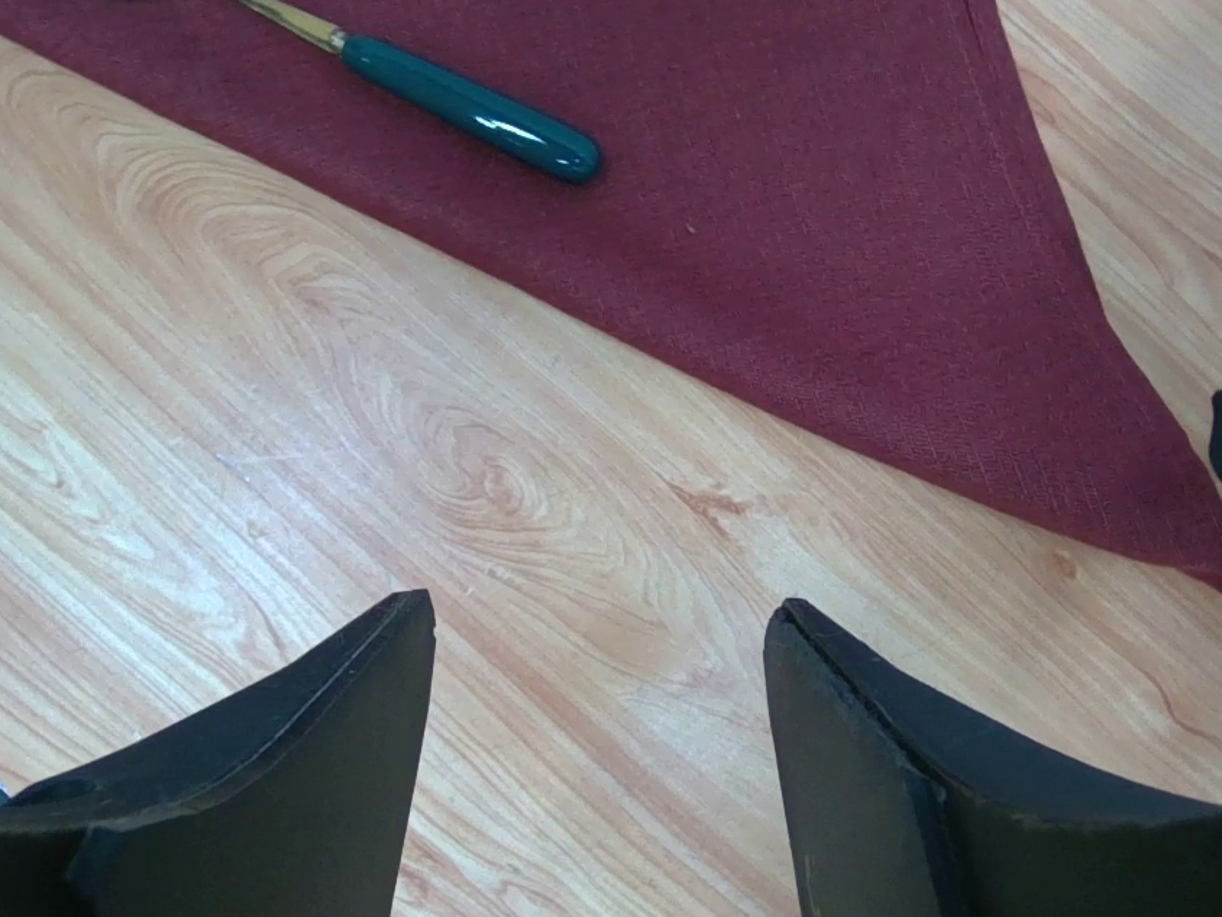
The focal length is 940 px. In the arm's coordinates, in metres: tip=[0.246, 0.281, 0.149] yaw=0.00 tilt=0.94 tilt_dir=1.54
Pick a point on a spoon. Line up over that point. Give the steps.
Spoon: at (475, 109)
Where the gripper would land: (579, 594)
Offset right in the picture ≈ -0.030 m
Offset up in the picture ≈ 0.141 m
Picture right, in the arm's axes = (cos(yaw), sin(yaw)) = (cos(0.00), sin(0.00)) = (1.000, 0.000)
Picture up, in the arm's axes = (-sin(yaw), cos(yaw)) = (0.000, 1.000)
Move = offset right × picture right + offset up × picture up = -0.030 × (1.000, 0.000) + 0.141 × (0.000, 1.000) = (-0.030, 0.141) m
New position = tip + move = (0.246, 0.281) + (-0.030, 0.141) = (0.216, 0.422) m
Distance to move = √((-0.030)² + 0.141²) = 0.144 m
Lined up before the move (within 0.02 m)? 0.144 ≥ 0.02, so no
